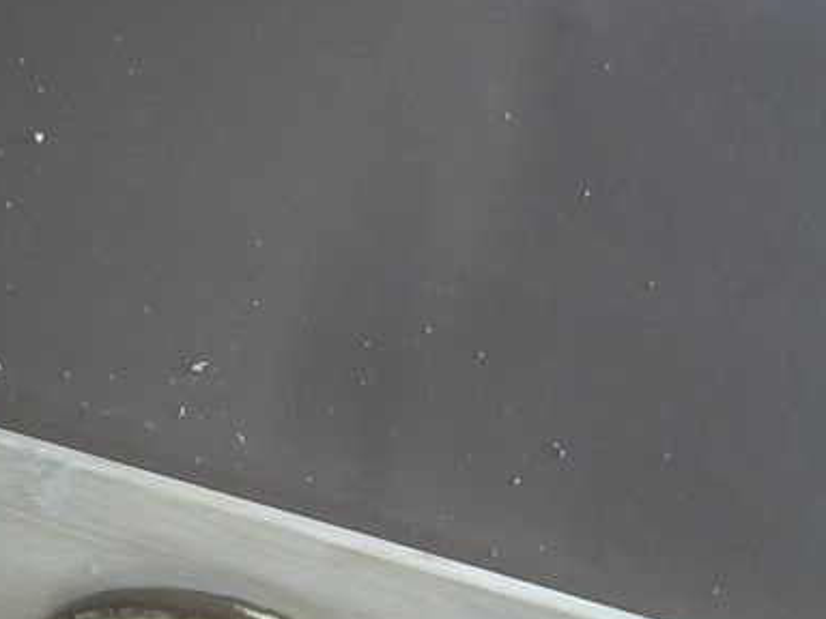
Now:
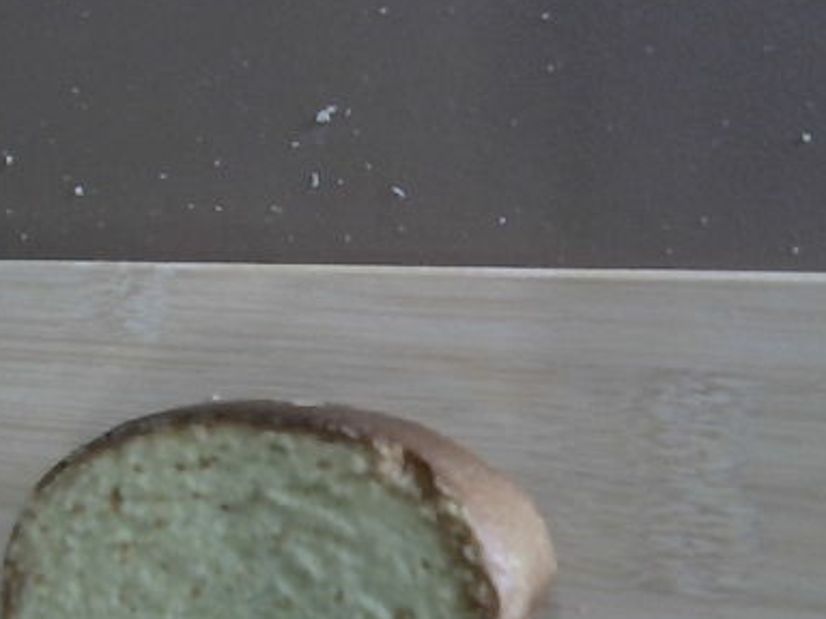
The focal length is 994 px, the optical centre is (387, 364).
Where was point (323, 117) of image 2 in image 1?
[197, 367]
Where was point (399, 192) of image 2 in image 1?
[241, 438]
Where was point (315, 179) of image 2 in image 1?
[182, 411]
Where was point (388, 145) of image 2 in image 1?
[240, 402]
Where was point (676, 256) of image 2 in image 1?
[418, 537]
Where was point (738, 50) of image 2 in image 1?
[487, 408]
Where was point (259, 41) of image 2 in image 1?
[160, 295]
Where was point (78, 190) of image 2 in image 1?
out of view
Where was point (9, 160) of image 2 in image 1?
out of view
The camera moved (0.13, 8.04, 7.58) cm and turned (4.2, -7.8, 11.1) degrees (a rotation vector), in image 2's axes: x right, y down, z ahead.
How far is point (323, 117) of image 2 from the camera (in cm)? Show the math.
Same point in image 1: (197, 367)
Lens distortion: small
Corrected for the turn = (197, 367) rotated by (-4.2, 7.8, -11.1) degrees = (344, 462)
Shift in y = 462 - 117 = 345 px
Pixels from centre = 462 - 364 = 98 px
Depth = (focal length × move down - pixels from centre × move ahead) / shift = (994 × 8.04 - 98 × 7.58) / 345 = (7991.76 - 742.84) / 345 = 7248.92 / 345 = 21.0 cm
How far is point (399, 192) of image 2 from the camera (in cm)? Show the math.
Same point in image 1: (241, 438)
Lens distortion: small
Corrected for the turn = (241, 438) rotated by (-4.2, 7.8, -11.1) degrees = (400, 524)
Shift in y = 524 - 192 = 332 px
Pixels from centre = 524 - 364 = 160 px
Depth = (focal length × move down - pixels from centre × move ahead) / shift = (994 × 8.04 - 160 × 7.58) / 332 = (7991.76 - 1212.8) / 332 = 6778.96 / 332 = 20.4 cm
